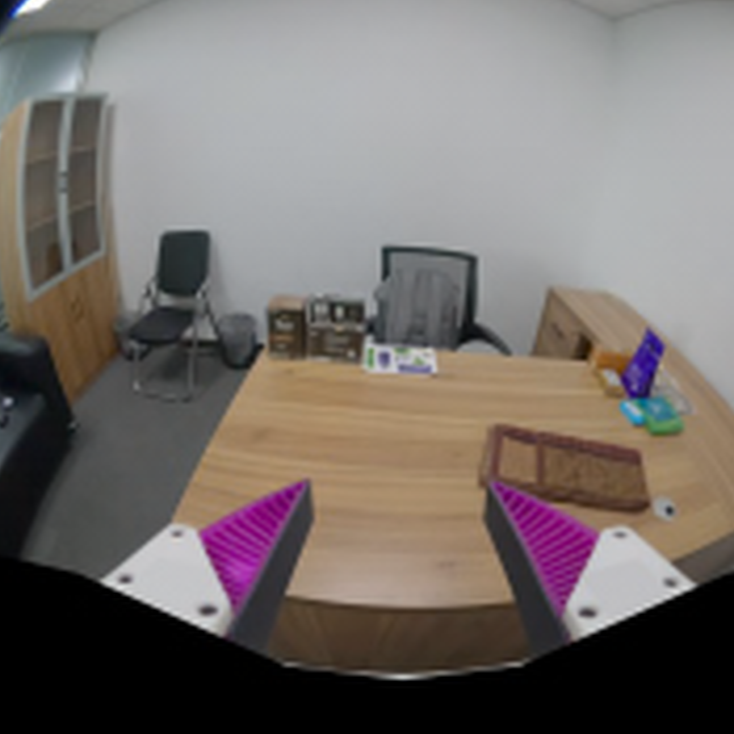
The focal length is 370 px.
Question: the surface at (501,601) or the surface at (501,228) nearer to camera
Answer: The surface at (501,601)

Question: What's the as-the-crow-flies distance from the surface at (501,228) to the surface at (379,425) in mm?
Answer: 1583 millimeters

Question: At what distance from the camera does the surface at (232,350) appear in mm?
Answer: 2145 millimeters

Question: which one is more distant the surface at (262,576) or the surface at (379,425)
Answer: The surface at (379,425)

